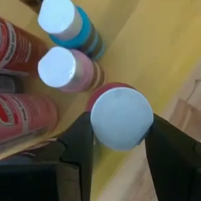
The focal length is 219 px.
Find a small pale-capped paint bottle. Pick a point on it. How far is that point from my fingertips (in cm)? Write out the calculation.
Where the fingertips would meet: pixel (126, 120), depth ≈ 11.0 cm
Small pale-capped paint bottle: pixel (119, 117), depth ≈ 9.3 cm
Forward = object depth - fingertip depth = 9.3 - 11.0 = -1.7 cm
Right of the fingertips ≈ -0.4 cm
Down from the fingertips ≈ -0.4 cm
Straight-line distance = sqrt(forward^2 + right^2 + down^2) = sqrt((-1.7)^2 + (-0.4)^2 + (-0.4)^2) = 1.8 cm
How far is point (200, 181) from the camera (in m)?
0.056
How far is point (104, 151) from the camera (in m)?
0.235
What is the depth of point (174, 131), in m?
0.084
